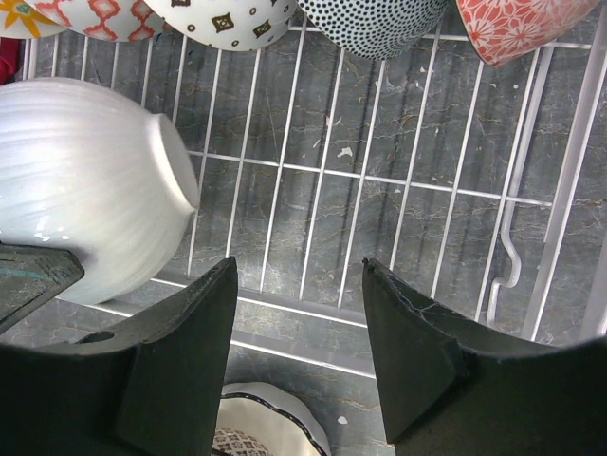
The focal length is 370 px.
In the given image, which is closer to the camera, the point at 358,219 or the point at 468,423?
the point at 468,423

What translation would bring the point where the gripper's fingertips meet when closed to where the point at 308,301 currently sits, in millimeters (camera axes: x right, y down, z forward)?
(6, 38, 133)

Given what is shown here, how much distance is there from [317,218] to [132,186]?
0.144 metres

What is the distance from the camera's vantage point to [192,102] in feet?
0.958

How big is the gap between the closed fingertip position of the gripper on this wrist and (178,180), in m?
0.076

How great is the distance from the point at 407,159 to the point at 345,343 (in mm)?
142

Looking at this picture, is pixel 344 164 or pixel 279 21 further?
pixel 344 164

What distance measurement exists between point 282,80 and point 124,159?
0.154 meters

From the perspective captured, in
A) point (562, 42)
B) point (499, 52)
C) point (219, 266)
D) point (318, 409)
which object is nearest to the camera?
point (219, 266)

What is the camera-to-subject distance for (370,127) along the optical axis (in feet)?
0.785

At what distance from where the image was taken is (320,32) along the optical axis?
0.267 metres

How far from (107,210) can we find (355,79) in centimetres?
18.9

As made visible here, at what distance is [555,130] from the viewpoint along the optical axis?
238 millimetres

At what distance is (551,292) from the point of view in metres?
0.245

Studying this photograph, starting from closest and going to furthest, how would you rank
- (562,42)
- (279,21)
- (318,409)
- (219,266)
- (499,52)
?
(219,266), (499,52), (279,21), (562,42), (318,409)

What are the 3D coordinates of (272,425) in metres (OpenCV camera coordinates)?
(-0.021, 0.133, 0.251)

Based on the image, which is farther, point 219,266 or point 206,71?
point 206,71

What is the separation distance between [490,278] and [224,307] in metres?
0.203

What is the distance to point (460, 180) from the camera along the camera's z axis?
0.252 m

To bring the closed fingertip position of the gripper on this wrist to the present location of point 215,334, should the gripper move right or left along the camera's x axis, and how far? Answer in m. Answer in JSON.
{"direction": "left", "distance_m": 0.024}

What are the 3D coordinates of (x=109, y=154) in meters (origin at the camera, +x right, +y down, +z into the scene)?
(-0.082, -0.032, 0.156)

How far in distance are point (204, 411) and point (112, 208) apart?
0.326 ft

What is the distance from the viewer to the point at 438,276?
0.855 ft

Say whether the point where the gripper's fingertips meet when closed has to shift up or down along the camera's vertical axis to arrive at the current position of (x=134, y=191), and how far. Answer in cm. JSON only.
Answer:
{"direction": "up", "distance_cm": 3.3}

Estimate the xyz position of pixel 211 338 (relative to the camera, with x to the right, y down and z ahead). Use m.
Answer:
(-0.026, 0.031, 0.106)

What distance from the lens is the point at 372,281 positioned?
130 mm

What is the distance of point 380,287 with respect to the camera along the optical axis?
11.6 cm
